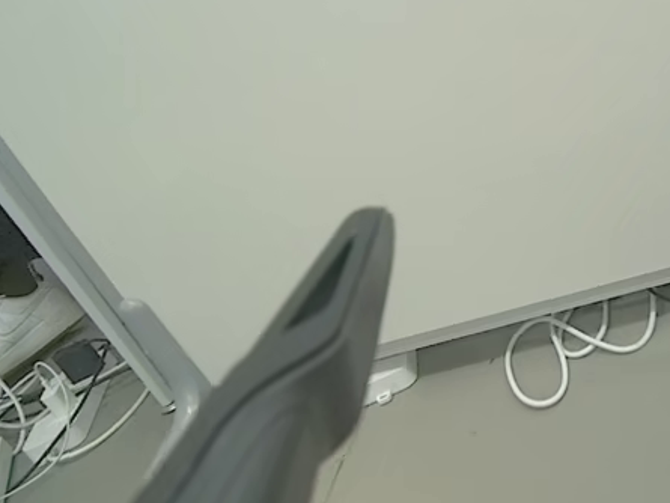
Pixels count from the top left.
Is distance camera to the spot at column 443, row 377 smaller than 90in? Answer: yes
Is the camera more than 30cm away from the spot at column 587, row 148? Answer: yes
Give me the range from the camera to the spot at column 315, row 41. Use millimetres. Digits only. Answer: 749
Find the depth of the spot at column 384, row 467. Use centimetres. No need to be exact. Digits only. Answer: 89
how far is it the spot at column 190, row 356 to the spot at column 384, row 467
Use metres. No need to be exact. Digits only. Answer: 0.32
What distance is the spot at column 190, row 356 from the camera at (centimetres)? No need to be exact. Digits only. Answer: 107
